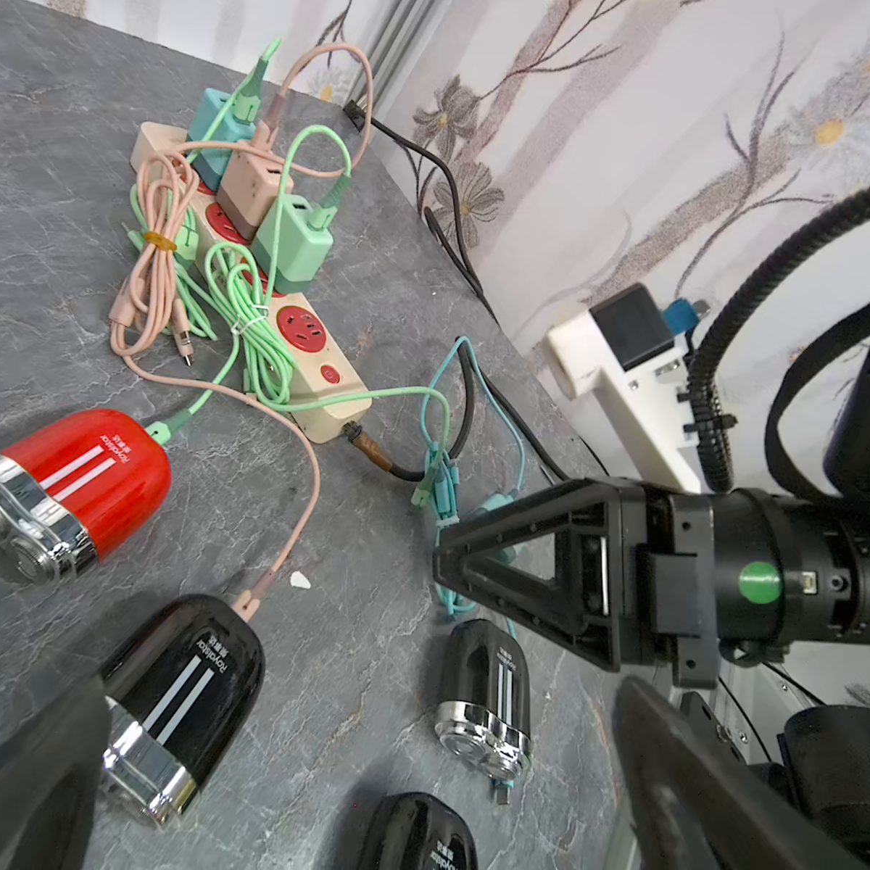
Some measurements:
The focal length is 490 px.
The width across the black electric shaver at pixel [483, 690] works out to 2.0 inches.
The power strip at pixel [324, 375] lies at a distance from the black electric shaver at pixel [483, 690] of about 7.7 inches.
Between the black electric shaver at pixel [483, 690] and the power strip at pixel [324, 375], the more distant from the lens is the power strip.
